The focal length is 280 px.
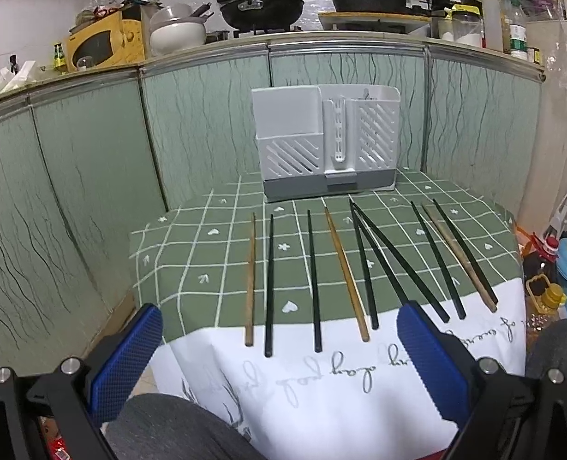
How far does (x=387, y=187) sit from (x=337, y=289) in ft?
0.885

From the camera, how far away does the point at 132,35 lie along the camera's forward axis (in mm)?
839

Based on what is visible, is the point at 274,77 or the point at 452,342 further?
the point at 274,77

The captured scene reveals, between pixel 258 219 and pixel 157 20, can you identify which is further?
pixel 157 20

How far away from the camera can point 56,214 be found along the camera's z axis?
0.531 meters

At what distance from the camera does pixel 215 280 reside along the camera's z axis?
318 mm

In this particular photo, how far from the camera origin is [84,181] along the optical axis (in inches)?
24.28

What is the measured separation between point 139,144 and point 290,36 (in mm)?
598

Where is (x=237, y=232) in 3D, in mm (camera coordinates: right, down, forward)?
(-65, 4, 400)

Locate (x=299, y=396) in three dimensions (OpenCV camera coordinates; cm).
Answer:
(1.3, 13.1, 19.6)

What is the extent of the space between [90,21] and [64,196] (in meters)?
0.948

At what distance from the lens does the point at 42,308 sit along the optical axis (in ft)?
1.558

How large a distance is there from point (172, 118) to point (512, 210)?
122.9 cm

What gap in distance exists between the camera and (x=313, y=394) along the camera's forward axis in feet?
0.639

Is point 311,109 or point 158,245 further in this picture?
point 311,109

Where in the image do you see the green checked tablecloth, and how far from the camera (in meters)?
[196, 255], 0.358 meters

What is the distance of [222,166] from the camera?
2.967 ft

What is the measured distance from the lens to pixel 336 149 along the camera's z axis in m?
0.444
